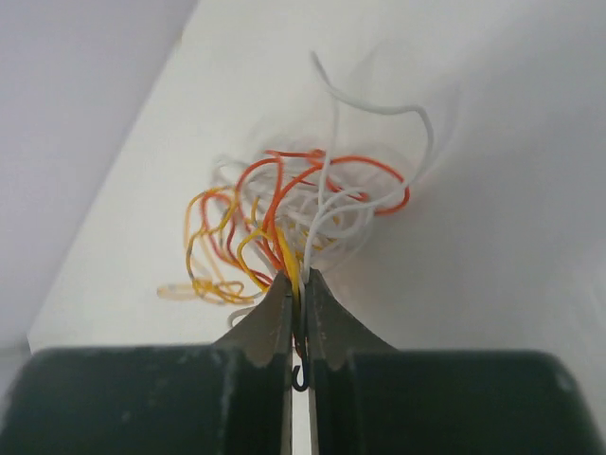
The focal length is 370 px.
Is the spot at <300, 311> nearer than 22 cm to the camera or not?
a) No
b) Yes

b

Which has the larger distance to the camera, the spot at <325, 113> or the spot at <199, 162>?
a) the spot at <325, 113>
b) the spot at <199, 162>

b

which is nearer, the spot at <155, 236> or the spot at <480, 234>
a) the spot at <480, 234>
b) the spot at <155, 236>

a

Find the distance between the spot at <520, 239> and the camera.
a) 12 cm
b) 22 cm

a

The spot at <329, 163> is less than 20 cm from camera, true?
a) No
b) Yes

b

